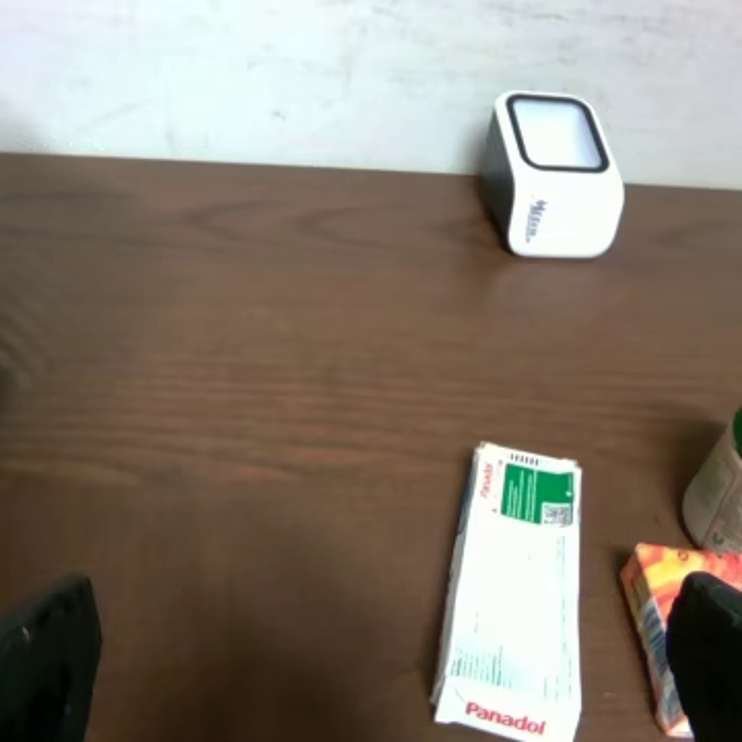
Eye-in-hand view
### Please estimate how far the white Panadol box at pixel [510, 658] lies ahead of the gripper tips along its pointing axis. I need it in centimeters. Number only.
11.0

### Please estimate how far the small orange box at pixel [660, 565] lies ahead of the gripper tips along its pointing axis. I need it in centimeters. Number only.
15.1

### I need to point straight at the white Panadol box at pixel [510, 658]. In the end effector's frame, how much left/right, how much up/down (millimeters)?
right by 49 and down by 138

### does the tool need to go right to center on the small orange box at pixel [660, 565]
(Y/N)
Y

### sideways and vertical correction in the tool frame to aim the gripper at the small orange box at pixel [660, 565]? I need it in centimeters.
right by 11.9 and down by 12.9

